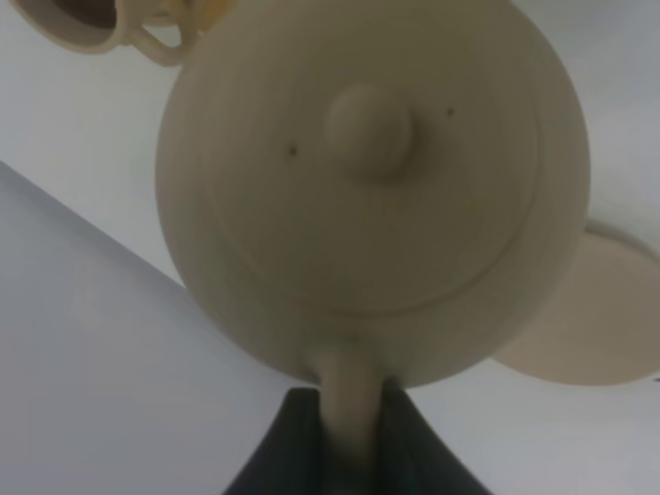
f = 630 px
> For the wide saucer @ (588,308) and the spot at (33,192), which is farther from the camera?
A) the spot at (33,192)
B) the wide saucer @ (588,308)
A
